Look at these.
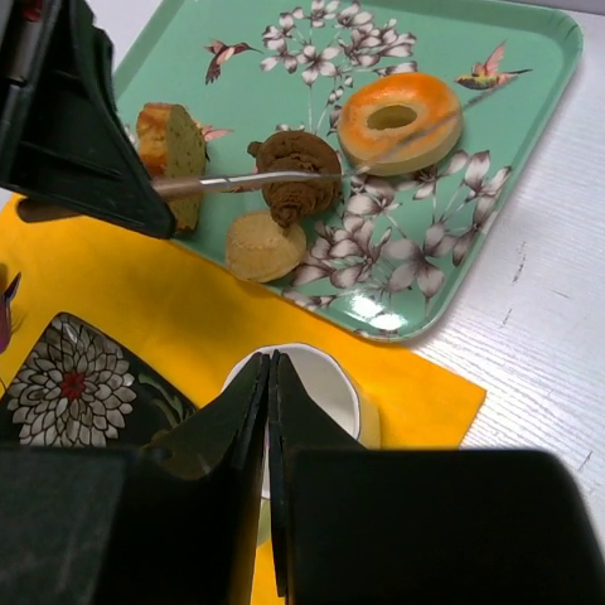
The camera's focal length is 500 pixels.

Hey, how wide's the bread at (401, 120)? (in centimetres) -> 9.3 centimeters
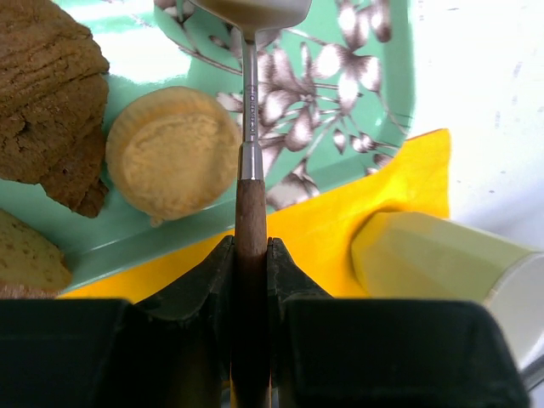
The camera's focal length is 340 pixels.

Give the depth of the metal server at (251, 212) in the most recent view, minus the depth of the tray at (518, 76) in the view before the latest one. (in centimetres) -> -27.9 centimeters
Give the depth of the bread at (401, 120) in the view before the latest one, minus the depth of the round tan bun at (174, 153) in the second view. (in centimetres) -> 24.5 centimeters
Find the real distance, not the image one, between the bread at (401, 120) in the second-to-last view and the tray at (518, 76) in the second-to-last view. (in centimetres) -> 10.6 centimeters
